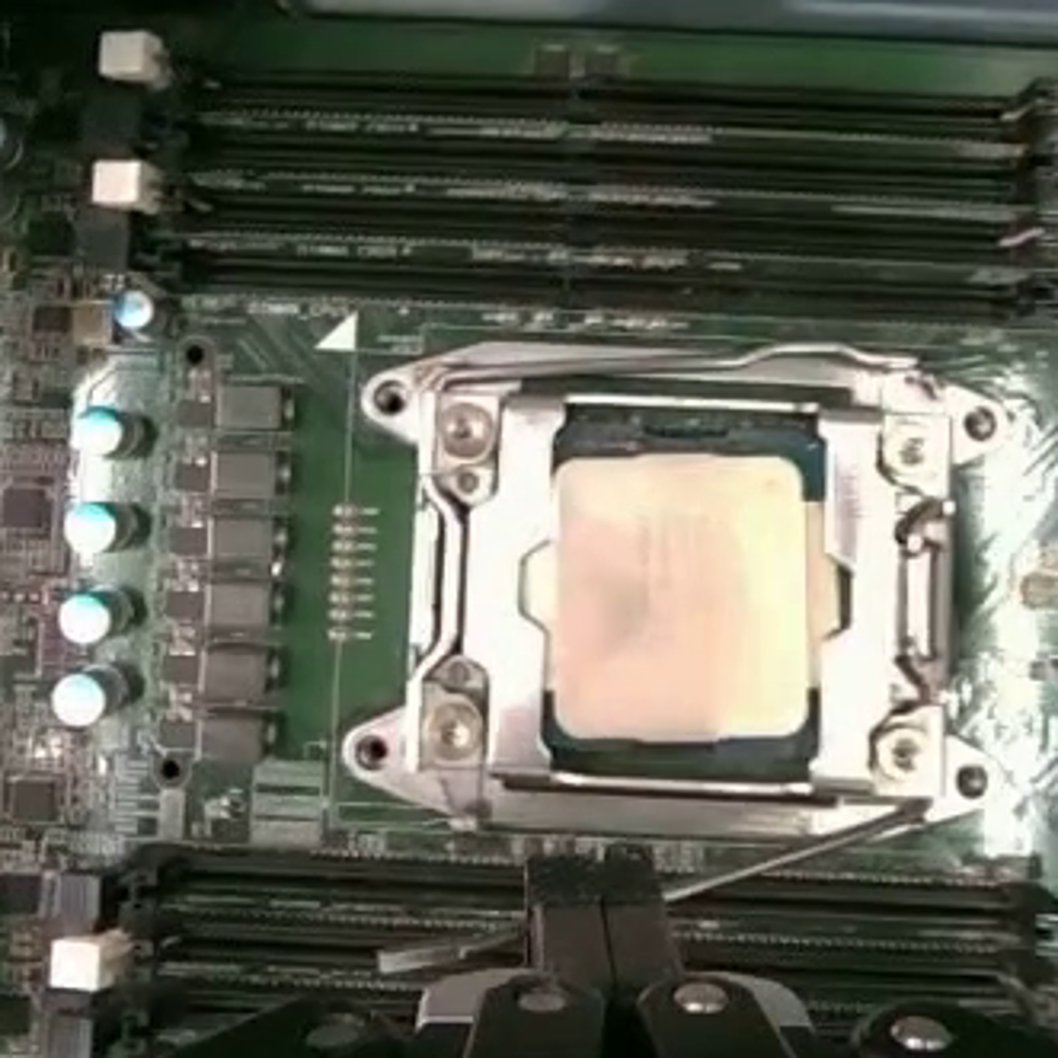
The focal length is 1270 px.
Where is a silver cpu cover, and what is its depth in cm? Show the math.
Pixel: (640, 608)
Edges: (415, 576), (951, 600)
Apparent size = √((951 − 415)² + (600 − 576)²) = 537 px
True size ≈ 8.3 cm
Distance = focal length × true size / apparent size = 1270 × 8.3 / 537 = 19.6 cm
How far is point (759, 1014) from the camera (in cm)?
11.1
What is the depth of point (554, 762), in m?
0.194
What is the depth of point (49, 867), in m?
0.198
